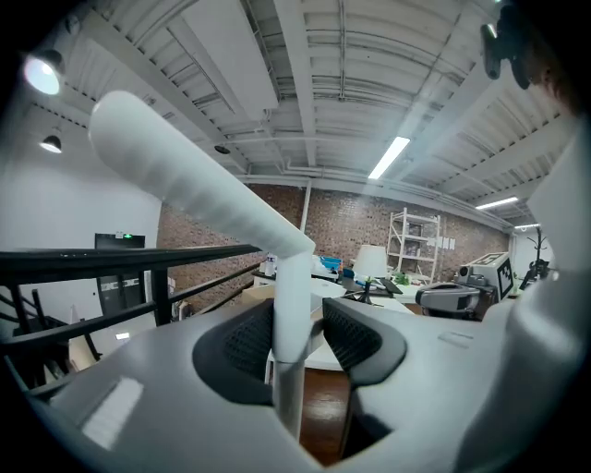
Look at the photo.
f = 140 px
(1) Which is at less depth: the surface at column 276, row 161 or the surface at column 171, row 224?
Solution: surface at column 276, row 161
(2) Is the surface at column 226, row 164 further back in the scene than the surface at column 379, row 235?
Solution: yep
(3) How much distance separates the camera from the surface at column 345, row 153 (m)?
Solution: 2.69
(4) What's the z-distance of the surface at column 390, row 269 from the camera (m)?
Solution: 2.54
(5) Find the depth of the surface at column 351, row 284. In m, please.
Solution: 1.15
